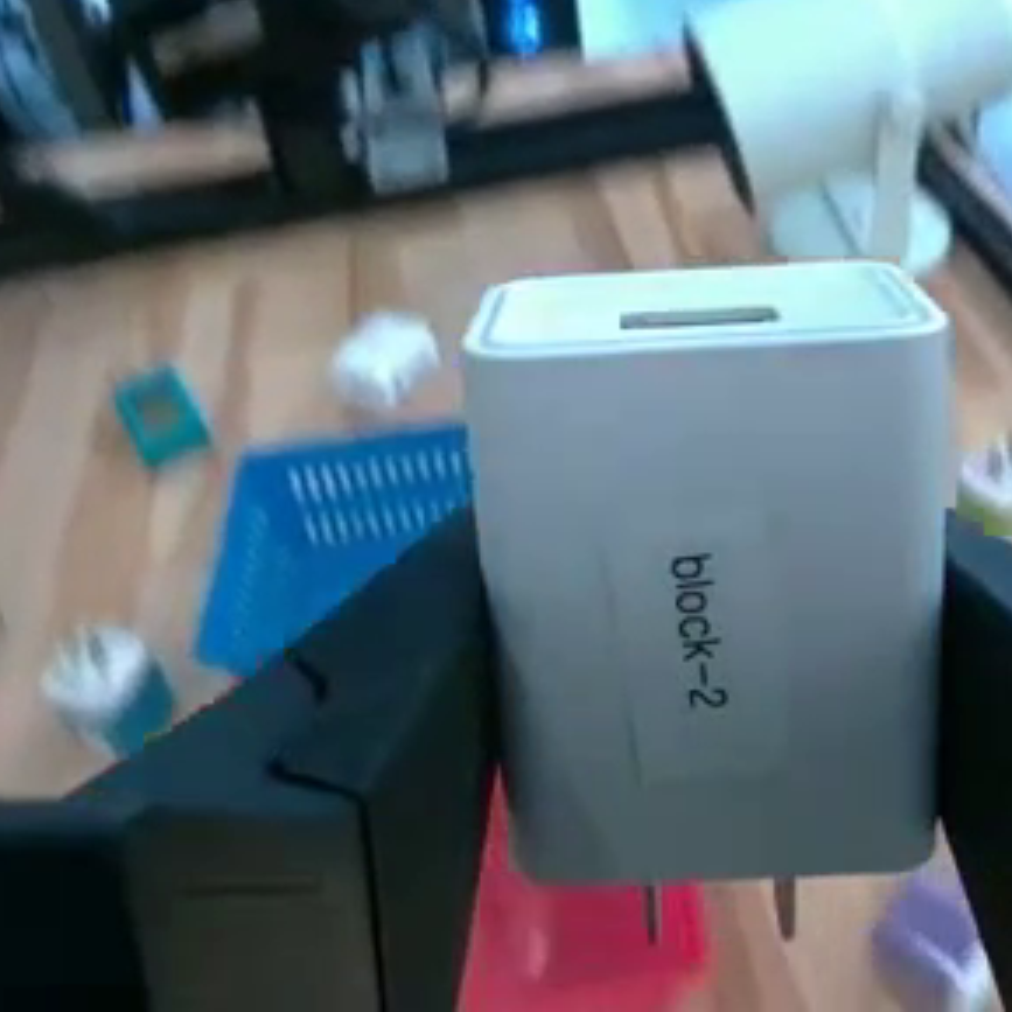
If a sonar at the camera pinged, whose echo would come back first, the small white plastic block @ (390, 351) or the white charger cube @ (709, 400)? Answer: the white charger cube
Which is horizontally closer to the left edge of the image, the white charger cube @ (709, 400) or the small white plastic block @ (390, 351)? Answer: the small white plastic block
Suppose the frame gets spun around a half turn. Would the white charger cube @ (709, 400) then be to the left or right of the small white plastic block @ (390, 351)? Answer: left
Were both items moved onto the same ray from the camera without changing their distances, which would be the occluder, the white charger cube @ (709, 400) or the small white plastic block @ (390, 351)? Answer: the white charger cube
